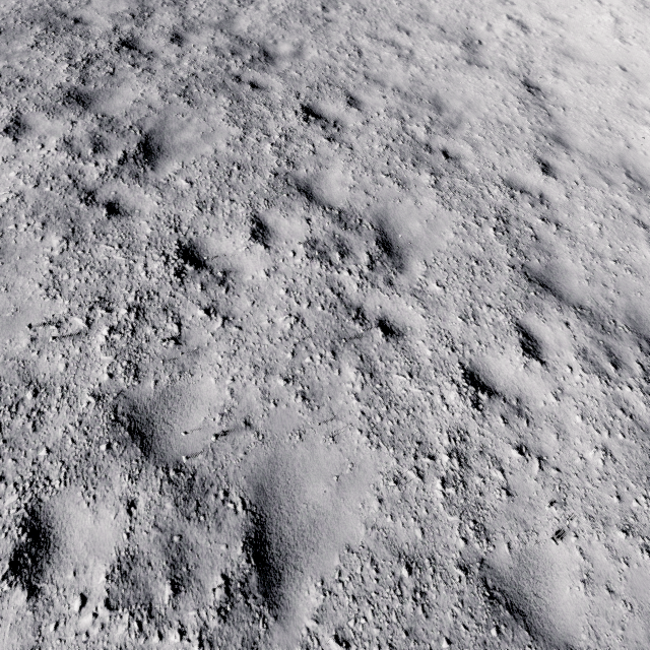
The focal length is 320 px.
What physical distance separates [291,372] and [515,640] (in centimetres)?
335

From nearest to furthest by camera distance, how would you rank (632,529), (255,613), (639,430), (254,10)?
(255,613) → (632,529) → (639,430) → (254,10)

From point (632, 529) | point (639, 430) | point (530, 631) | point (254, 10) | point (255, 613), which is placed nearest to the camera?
point (255, 613)

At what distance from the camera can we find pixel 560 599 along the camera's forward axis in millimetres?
3250

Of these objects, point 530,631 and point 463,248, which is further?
point 463,248

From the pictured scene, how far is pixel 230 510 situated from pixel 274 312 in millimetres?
2225

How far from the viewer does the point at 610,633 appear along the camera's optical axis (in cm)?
318

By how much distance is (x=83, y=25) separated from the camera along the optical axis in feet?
22.4

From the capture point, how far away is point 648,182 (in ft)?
21.7

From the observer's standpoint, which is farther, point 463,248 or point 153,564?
point 463,248

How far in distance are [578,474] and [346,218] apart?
14.8 feet

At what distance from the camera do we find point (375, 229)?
5.11 meters

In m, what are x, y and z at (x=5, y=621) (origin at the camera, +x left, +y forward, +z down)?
(2.48, 2.53, 2.30)

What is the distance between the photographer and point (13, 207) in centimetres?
426

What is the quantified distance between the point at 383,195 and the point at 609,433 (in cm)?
462

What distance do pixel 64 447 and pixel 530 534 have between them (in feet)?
15.9

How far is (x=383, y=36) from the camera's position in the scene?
8492 millimetres

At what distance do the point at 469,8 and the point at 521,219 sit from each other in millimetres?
8853

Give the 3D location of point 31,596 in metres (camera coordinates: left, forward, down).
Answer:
(2.36, 2.61, 2.18)

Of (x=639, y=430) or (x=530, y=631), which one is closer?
(x=530, y=631)

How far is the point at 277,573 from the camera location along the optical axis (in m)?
2.96

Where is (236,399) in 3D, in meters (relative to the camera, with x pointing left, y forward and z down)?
(0.98, 3.59, 0.82)

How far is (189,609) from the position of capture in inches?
108
